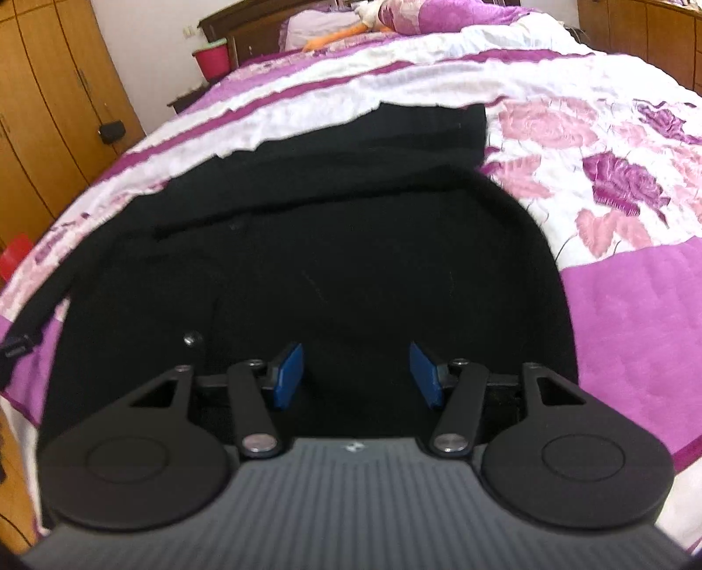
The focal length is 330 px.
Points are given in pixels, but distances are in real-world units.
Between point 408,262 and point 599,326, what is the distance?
0.393 feet

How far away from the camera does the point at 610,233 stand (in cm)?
17.1

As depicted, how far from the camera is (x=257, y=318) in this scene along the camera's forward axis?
0.635ft

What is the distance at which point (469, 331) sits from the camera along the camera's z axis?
156mm

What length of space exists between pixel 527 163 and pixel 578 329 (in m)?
0.16

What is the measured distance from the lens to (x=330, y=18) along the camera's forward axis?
1.50 m

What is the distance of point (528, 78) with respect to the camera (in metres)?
0.37

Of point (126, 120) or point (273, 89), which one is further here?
point (126, 120)

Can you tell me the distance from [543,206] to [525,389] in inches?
7.01

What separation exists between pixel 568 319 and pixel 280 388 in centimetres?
13.5

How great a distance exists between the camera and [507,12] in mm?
693

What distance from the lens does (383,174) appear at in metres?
0.26

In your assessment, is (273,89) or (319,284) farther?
(273,89)

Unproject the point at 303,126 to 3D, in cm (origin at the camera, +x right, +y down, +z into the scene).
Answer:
(-7.3, -20.3, 42.3)

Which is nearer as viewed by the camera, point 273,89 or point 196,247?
point 196,247

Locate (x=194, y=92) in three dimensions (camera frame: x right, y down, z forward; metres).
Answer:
(-1.034, -1.145, 1.685)

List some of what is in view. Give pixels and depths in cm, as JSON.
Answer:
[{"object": "small button", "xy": [191, 339], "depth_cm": 19.6}, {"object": "black garment", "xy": [333, 262], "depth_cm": 21.0}]

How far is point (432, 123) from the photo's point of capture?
32.0 cm
